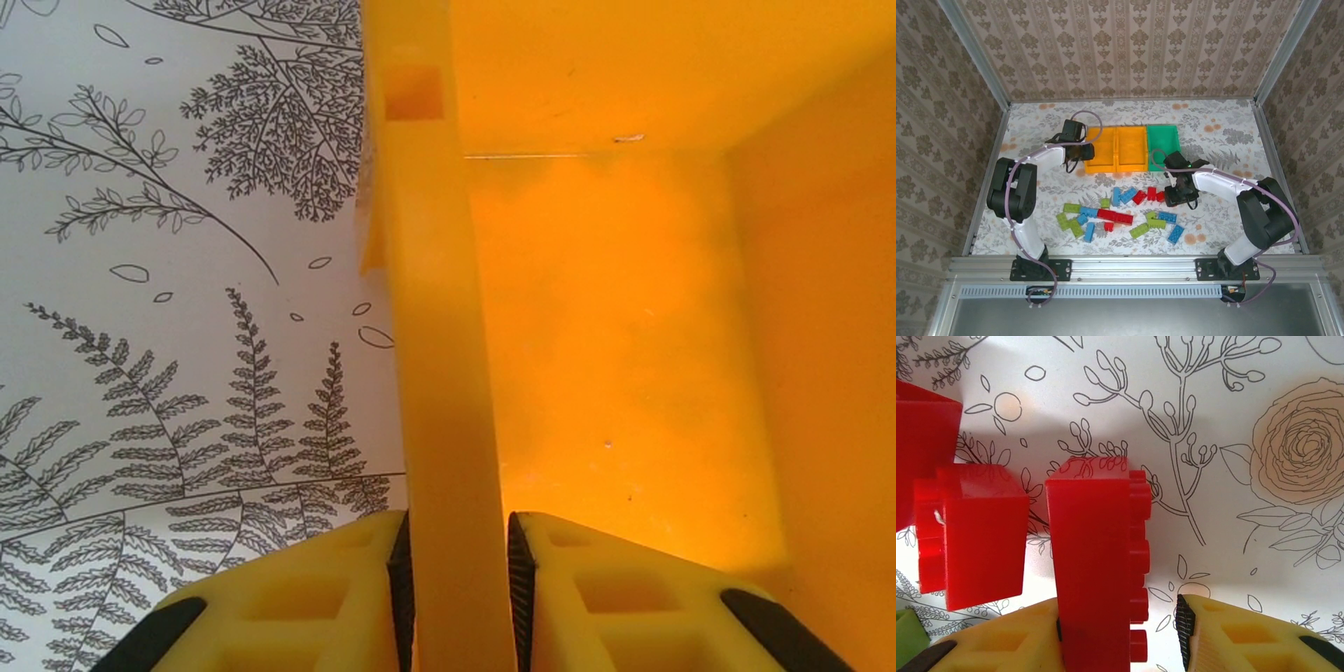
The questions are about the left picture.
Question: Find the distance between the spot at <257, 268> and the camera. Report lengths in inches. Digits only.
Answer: 5.3

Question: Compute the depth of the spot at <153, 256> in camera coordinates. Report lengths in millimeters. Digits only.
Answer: 130

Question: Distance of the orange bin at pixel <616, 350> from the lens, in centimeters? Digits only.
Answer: 14.7

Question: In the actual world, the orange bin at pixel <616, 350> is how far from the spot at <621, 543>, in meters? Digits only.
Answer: 0.078

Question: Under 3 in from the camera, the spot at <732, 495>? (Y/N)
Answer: N.

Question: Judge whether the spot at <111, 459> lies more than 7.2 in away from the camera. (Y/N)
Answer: N.

